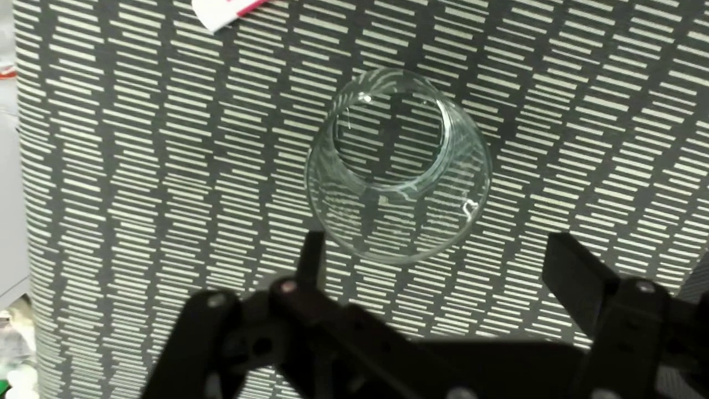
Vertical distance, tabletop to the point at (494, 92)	0 millimeters
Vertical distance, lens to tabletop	248 millimeters
